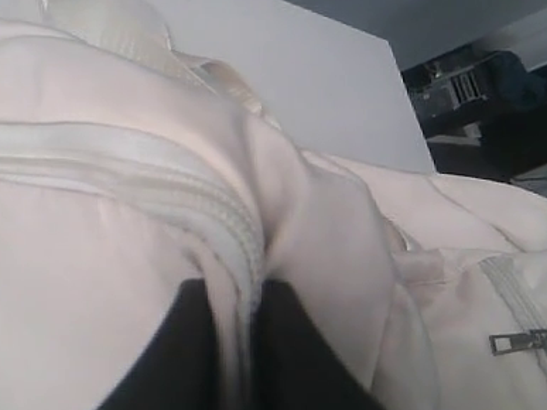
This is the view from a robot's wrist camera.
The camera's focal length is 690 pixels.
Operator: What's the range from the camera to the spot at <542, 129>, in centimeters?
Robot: 401.3 centimeters
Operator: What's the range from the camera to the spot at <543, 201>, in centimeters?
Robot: 47.4 centimeters
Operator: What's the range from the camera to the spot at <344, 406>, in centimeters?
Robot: 8.1 centimeters
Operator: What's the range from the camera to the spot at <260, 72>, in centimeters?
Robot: 61.4 centimeters
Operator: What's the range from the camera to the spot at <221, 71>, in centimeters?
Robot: 52.6 centimeters
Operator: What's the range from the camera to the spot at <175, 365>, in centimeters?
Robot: 8.8 centimeters
